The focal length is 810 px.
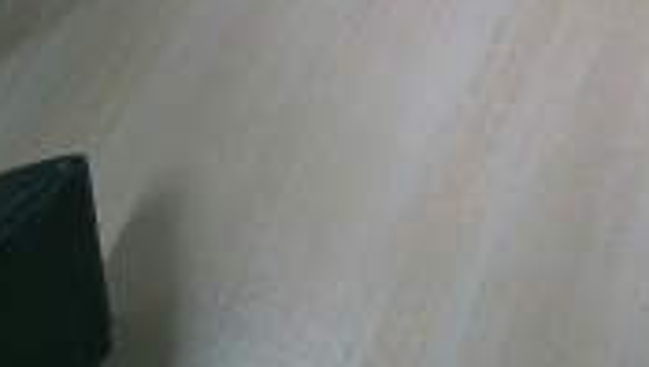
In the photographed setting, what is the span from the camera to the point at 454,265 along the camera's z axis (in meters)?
0.100

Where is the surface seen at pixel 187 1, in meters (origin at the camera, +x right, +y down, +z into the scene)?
(-0.020, -0.027, 0.119)

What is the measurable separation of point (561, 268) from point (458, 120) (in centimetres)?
2.4

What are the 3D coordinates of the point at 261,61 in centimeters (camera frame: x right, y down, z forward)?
(-0.9, -1.7, 11.4)

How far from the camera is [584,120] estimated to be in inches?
4.19

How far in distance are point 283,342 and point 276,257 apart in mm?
11

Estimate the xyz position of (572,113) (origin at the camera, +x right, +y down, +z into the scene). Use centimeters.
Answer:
(3.4, -1.0, 10.7)

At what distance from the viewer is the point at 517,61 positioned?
0.111 meters

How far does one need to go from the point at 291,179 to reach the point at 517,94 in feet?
0.109

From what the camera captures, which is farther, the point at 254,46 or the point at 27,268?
the point at 254,46

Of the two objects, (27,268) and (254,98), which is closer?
(27,268)

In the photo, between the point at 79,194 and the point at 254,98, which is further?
the point at 254,98

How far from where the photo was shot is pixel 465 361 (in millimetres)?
95

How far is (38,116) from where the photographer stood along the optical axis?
114 mm

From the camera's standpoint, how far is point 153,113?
0.112m

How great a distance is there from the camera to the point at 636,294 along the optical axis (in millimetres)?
96

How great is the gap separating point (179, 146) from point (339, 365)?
0.119ft

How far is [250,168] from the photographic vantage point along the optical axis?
0.108m

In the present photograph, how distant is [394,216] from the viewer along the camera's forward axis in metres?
0.103

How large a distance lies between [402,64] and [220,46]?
0.026 m

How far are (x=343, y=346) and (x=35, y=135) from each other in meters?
0.051
